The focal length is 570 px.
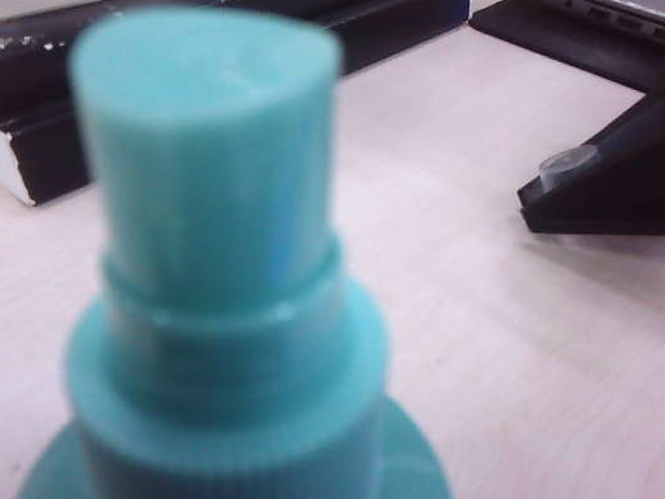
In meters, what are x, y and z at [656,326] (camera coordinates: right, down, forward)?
(0.101, 0.024, 0.182)

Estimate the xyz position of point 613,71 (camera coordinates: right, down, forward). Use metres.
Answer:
(0.153, -0.097, 0.324)

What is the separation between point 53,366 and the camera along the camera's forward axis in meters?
0.15

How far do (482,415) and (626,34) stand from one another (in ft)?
1.01

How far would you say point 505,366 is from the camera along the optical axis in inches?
6.43

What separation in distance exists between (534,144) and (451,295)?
113mm

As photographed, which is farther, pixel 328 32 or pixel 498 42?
pixel 498 42

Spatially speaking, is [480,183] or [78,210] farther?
[480,183]

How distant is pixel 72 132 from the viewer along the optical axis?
0.20 meters

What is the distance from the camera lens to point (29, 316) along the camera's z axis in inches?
6.20

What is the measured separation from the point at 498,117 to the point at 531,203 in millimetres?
87

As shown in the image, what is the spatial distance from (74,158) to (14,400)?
9.4 cm

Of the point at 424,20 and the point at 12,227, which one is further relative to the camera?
the point at 424,20

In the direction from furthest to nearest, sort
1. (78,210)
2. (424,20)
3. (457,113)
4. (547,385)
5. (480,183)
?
(424,20)
(457,113)
(480,183)
(78,210)
(547,385)

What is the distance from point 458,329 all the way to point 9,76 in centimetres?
16.2

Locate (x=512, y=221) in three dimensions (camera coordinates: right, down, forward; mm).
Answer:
(66, -10, 216)

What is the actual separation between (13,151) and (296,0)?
0.15 metres

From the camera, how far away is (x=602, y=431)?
151mm

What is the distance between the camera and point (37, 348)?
15.0 centimetres

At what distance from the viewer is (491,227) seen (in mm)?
211

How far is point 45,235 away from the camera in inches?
7.17

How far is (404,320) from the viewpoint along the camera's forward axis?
172 millimetres

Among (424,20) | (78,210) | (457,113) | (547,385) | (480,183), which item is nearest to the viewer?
(547,385)
